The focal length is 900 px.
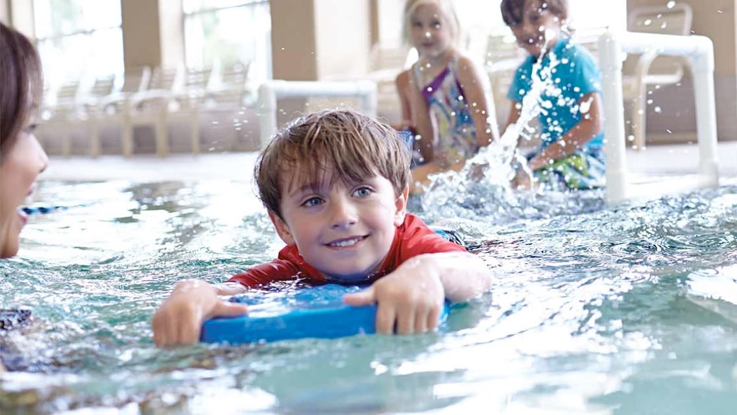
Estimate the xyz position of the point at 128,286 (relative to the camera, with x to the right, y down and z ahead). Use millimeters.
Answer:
(-470, 155, 1764)

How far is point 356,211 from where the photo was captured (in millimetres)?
1384

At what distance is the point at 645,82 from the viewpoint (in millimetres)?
6391

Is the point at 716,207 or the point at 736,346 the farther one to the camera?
the point at 716,207

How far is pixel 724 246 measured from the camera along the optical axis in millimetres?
1812

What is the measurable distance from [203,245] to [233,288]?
102 centimetres

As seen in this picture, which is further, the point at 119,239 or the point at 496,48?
the point at 496,48

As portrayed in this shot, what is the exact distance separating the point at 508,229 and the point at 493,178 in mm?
762

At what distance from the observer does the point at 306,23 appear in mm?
9281

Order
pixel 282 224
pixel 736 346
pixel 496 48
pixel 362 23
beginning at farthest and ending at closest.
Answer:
pixel 362 23
pixel 496 48
pixel 282 224
pixel 736 346

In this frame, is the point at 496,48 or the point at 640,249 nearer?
the point at 640,249

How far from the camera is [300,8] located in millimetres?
9328

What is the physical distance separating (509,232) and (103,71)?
1155 cm

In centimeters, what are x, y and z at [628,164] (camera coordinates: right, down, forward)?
(149, -25, 516)

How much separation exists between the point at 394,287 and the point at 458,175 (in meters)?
2.15

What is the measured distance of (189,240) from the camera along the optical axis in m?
2.56

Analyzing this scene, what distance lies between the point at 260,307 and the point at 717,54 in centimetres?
667

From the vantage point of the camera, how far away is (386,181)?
57.5 inches

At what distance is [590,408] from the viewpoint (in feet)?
2.84

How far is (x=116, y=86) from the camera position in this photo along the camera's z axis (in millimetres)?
11828

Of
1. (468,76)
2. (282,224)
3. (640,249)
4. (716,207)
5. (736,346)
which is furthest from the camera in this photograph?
(468,76)

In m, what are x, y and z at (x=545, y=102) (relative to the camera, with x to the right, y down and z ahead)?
(0.67, -0.40, 3.40)

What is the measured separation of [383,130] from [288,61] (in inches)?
318
